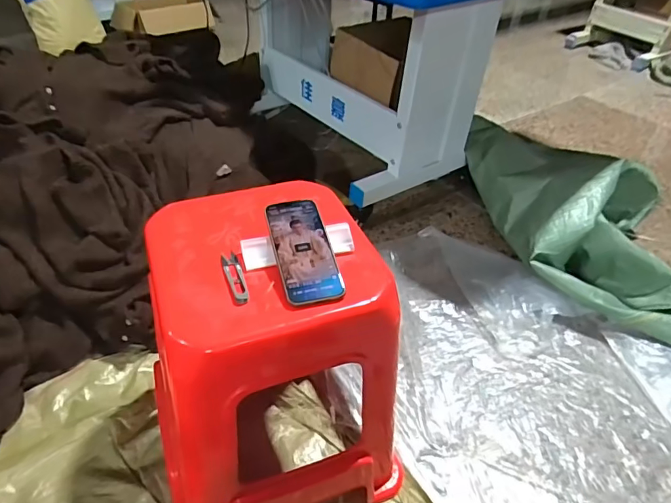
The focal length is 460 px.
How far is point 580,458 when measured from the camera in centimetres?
99.7

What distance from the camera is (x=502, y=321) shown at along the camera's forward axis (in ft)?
4.05

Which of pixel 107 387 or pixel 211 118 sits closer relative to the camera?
pixel 107 387

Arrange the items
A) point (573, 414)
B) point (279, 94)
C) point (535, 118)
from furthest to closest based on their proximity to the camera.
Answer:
point (535, 118) > point (279, 94) > point (573, 414)

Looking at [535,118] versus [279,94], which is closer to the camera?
[279,94]

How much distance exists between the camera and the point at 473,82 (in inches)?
57.39

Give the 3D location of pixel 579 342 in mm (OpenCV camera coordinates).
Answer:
(626, 234, 1240)

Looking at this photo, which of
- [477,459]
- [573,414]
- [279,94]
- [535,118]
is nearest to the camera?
[477,459]

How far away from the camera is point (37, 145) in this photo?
1025 mm

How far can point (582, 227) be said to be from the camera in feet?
4.08

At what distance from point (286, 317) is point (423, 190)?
122.9 cm

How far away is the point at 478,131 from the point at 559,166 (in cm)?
28.5

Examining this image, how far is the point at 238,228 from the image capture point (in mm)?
675

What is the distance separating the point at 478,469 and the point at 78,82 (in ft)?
4.51

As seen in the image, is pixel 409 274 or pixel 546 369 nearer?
pixel 546 369

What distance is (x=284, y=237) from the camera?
61.6 centimetres

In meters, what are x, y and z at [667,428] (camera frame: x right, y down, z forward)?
(0.725, 0.389, 1.068)

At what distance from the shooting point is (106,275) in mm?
1027

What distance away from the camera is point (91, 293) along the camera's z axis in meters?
1.00

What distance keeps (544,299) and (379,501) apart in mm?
663

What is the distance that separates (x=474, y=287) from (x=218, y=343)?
934 mm

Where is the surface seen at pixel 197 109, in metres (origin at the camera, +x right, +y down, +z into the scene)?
(-0.403, -0.415, 1.326)

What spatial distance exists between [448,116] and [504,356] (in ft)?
2.46
